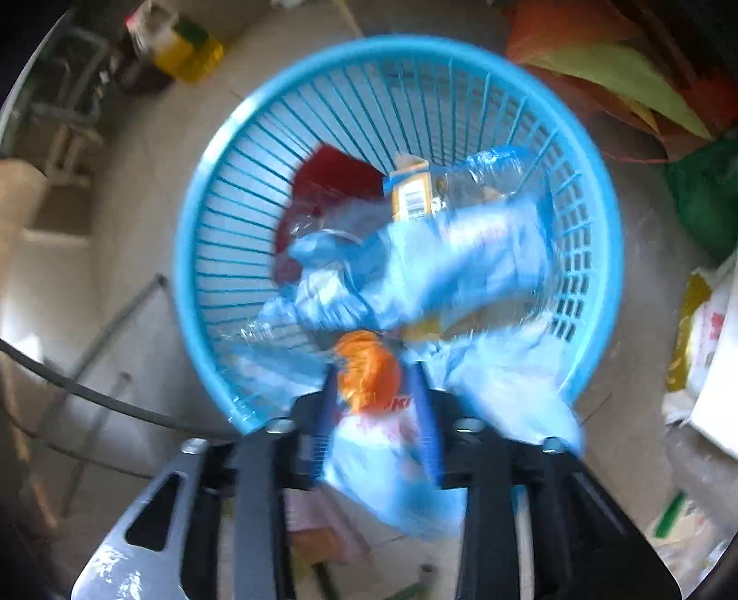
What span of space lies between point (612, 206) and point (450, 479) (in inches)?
4.57

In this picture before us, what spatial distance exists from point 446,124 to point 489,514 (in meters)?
0.208

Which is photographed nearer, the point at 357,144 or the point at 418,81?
the point at 418,81

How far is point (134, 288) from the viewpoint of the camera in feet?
1.678

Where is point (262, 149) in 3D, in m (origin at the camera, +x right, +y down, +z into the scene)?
(-0.089, -0.120, 0.183)

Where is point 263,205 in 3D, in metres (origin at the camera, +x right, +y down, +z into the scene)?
(-0.094, -0.081, 0.210)

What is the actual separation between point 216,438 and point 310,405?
1.522ft

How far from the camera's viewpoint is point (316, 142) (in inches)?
7.99

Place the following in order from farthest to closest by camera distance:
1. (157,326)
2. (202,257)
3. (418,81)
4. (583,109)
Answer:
(157,326) > (583,109) > (202,257) > (418,81)

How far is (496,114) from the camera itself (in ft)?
0.411

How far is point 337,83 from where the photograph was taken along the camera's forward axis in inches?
6.03

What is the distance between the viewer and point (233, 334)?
0.175 m

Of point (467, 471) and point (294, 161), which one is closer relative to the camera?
point (467, 471)

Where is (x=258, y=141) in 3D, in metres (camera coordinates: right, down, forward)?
(-0.090, -0.123, 0.176)

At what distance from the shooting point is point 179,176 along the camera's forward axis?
0.460 m

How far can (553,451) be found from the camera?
61 mm

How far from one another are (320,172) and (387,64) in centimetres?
10.5

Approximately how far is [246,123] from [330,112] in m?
0.065

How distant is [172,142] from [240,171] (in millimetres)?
585

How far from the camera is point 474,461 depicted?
6.3 centimetres

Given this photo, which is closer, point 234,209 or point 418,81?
point 418,81

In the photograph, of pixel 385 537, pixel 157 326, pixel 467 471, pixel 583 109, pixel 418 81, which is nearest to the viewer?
pixel 467 471

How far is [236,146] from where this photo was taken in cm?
16.5
